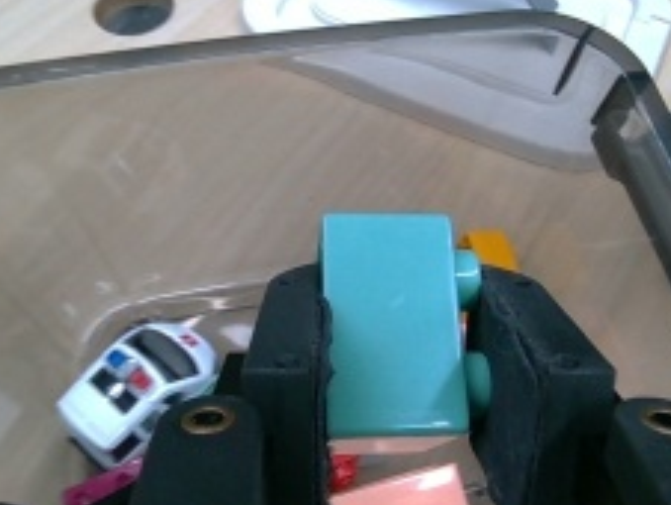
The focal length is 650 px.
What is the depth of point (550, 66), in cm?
22.8
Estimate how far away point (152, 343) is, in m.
0.257
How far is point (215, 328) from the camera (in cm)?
29.8
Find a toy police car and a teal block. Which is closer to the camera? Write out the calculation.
Toy police car: pixel (152, 369), depth ≈ 24.6 cm
Teal block: pixel (390, 265), depth ≈ 10.1 cm
Depths: 10.1 < 24.6
Closer to the camera: teal block
